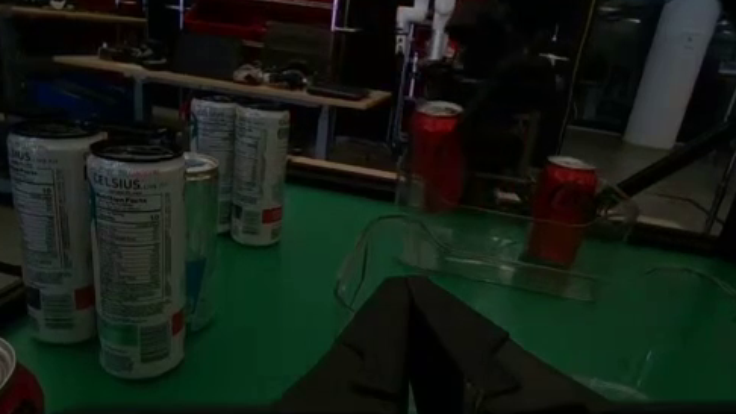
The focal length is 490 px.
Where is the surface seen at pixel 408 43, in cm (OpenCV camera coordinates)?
(21.9, -89.8, 271.1)

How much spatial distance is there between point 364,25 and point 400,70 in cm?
72.7

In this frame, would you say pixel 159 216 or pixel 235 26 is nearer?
pixel 159 216

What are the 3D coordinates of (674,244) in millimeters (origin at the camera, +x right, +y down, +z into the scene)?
(452, 56, 726)

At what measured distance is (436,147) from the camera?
54.0 cm

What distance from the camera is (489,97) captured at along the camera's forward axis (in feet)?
1.741

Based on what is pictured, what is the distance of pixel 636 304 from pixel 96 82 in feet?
10.156

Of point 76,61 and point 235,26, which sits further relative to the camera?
point 235,26

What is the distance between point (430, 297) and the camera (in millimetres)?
92

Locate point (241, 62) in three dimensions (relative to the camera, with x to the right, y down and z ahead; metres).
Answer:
(-0.699, -0.792, 2.696)

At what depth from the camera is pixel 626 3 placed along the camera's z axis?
4525mm

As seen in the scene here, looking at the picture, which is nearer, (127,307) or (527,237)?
(127,307)

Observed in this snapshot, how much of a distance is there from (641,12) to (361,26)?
9.211 ft

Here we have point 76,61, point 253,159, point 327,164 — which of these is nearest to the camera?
point 253,159

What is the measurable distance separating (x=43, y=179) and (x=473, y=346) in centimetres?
32.3

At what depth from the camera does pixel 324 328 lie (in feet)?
1.379

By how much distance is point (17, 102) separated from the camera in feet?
8.847

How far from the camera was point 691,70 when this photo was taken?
14.616 ft

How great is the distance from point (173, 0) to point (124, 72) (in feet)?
4.467

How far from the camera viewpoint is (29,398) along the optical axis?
166 mm

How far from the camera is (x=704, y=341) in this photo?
0.483 metres

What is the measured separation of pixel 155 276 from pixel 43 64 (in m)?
3.218

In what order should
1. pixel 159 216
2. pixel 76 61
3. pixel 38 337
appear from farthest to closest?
1. pixel 76 61
2. pixel 38 337
3. pixel 159 216
